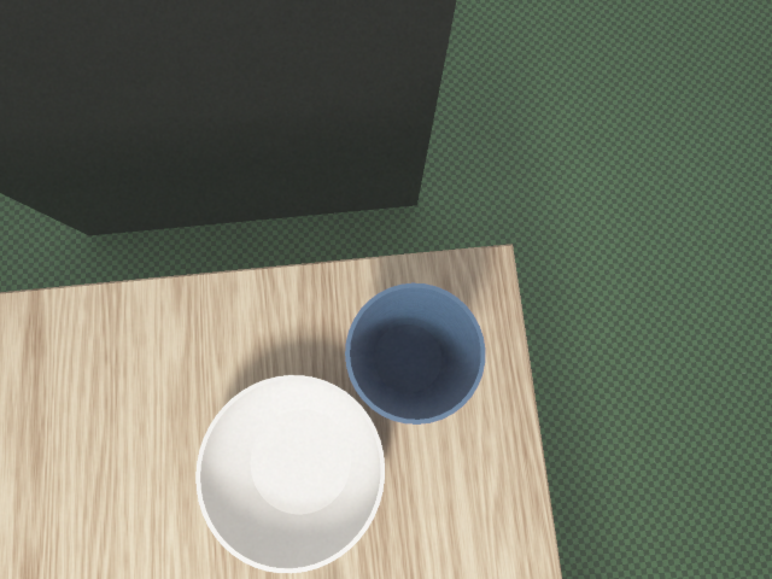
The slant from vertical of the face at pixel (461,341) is 8°.
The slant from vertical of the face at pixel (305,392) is 39°.
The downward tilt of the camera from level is 80°.
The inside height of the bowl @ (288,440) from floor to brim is 4.4 cm.
